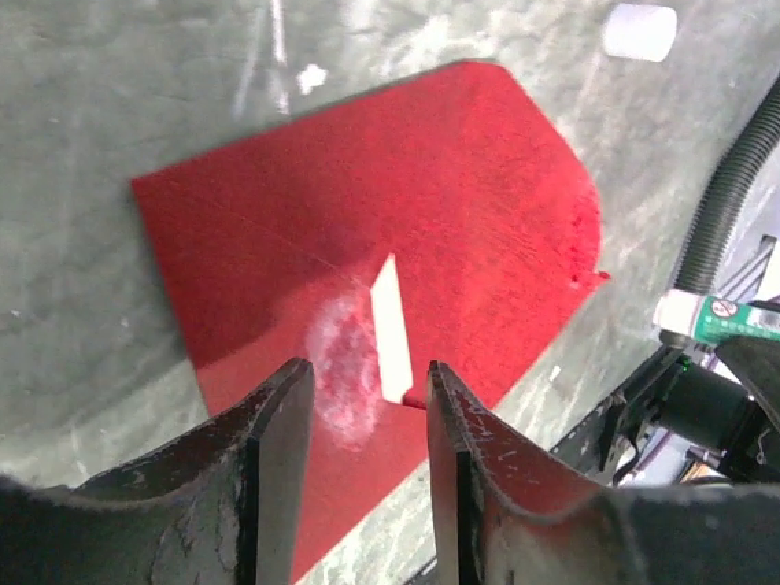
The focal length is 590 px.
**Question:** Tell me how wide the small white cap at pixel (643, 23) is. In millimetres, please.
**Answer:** I'd estimate 27 millimetres.

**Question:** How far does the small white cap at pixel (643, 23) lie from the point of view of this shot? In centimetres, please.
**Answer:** The camera is 22.4 centimetres from the small white cap at pixel (643, 23).

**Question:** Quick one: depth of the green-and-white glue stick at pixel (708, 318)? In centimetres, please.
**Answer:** The depth is 23.8 centimetres.

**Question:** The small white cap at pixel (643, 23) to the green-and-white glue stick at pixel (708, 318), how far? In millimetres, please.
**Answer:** Roughly 118 millimetres in a straight line.

